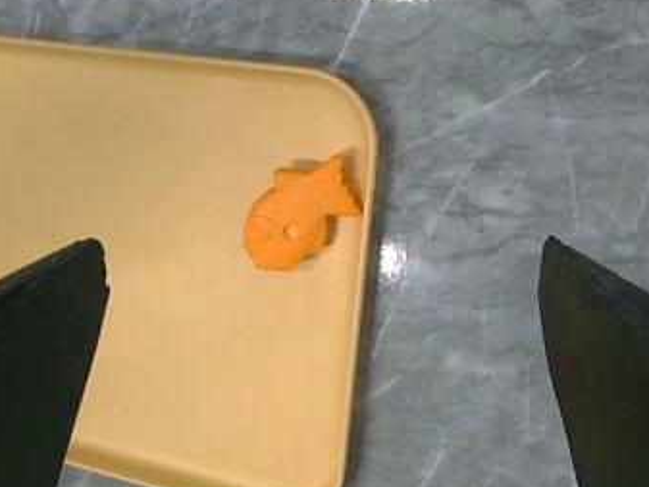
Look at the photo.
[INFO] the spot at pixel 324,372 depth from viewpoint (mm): 369
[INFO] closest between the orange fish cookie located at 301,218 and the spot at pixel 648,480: spot at pixel 648,480
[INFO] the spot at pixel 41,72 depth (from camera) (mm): 382
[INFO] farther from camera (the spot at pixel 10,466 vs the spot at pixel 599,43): spot at pixel 599,43
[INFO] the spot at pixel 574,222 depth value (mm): 319
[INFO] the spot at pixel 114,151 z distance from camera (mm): 378
